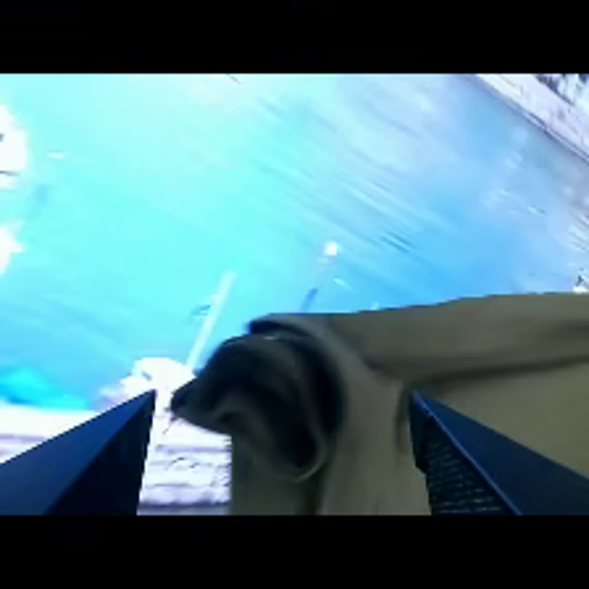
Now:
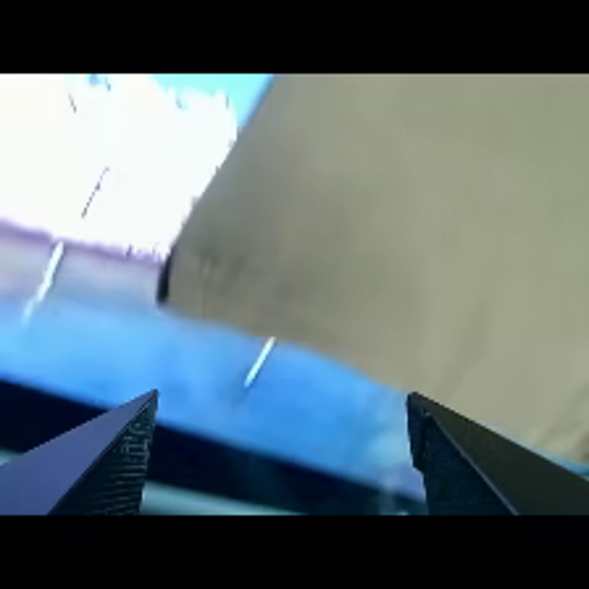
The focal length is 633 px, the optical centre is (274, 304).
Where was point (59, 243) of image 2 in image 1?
out of view
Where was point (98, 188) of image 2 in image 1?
out of view
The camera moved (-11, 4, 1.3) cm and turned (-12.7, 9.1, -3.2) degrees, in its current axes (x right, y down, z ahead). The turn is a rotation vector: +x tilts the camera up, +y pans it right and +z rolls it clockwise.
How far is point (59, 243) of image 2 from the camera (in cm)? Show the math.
In image 1: out of view, so can't triangulate
Depth by eye ≈ 23.9 cm
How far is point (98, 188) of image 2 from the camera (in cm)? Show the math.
In image 1: out of view, so can't triangulate
Depth by eye ≈ 23.8 cm
